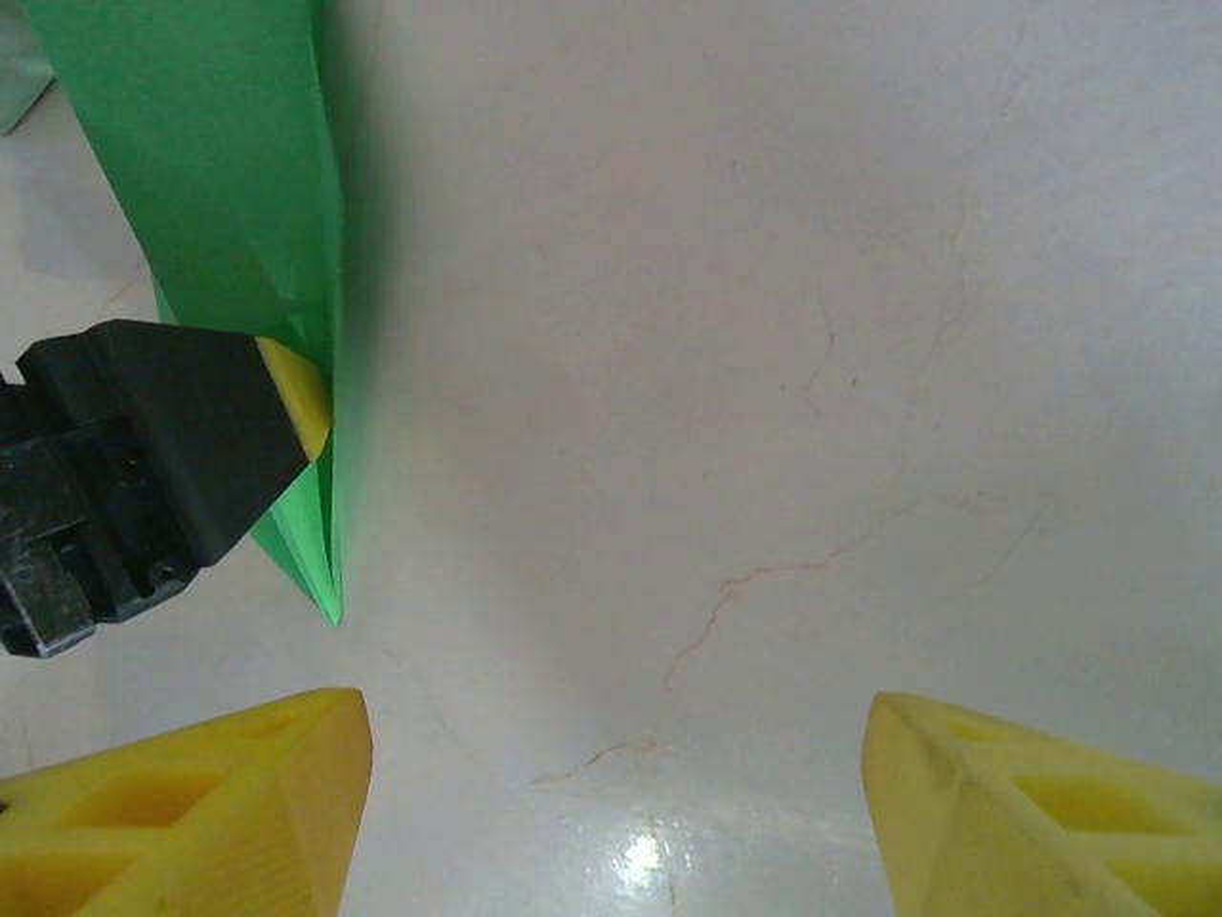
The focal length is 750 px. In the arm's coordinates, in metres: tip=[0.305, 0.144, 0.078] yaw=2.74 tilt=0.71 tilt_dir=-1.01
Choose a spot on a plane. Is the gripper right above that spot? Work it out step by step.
Plane: at (210, 172)
Where the gripper would land: (810, 608)
Offset right in the picture ≈ -0.173 m
Offset up in the picture ≈ 0.106 m
Picture right, in the arm's axes = (cos(yaw), sin(yaw)) = (cos(2.74), sin(2.74)) = (-0.920, 0.391)
Picture up, in the arm's axes = (-sin(yaw), cos(yaw)) = (-0.391, -0.920)
Move = offset right × picture right + offset up × picture up = -0.173 × (-0.920, 0.391) + 0.106 × (-0.391, -0.920) = (0.118, -0.165) m
Target = tip + move = (0.305, 0.144) + (0.118, -0.165) = (0.423, -0.021) m
Length of the move = √(0.118² + (-0.165)²) = 0.203 m
Lined up (within 0.02 m)? 0.203 ≥ 0.02, so no
